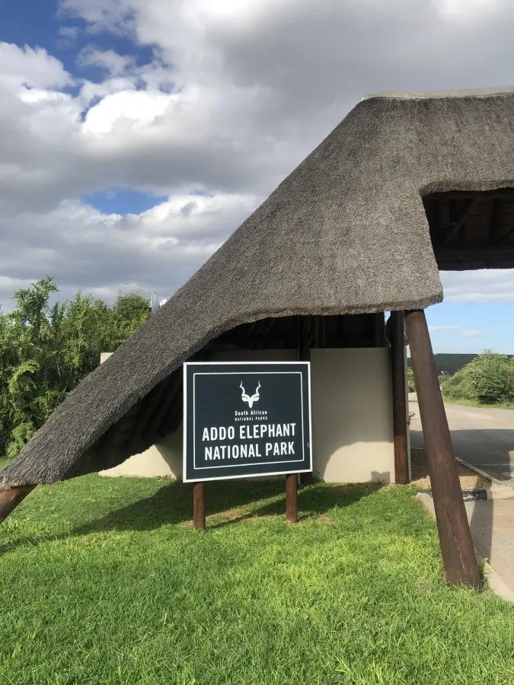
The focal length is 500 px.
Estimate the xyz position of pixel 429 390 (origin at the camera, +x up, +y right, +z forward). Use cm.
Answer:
(-46, 164, 472)

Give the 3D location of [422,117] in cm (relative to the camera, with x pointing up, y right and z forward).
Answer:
(339, 249, 748)

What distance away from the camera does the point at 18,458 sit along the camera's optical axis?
517cm

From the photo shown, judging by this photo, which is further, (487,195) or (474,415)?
(474,415)

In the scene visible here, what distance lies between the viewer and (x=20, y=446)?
12.9 metres

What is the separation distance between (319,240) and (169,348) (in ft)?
7.24

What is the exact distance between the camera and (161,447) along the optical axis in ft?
33.0

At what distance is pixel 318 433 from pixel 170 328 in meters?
4.08

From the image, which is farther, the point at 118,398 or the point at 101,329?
the point at 101,329

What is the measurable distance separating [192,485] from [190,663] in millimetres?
5763

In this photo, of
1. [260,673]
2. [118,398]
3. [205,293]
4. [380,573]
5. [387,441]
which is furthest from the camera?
[387,441]

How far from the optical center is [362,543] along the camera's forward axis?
5344 mm

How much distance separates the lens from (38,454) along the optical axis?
510cm

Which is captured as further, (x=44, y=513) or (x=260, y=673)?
(x=44, y=513)

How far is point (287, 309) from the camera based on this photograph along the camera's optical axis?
551 cm

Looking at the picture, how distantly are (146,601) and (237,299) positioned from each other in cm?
319

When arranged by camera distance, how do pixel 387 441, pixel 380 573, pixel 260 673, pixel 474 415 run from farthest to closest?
pixel 474 415 → pixel 387 441 → pixel 380 573 → pixel 260 673

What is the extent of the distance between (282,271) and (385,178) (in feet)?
6.02

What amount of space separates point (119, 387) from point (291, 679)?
345cm

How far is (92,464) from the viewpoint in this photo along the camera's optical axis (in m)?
6.18

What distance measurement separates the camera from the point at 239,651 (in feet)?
10.7

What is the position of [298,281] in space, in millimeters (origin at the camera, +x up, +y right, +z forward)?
(696, 473, 5703)

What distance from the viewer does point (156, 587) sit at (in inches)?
168
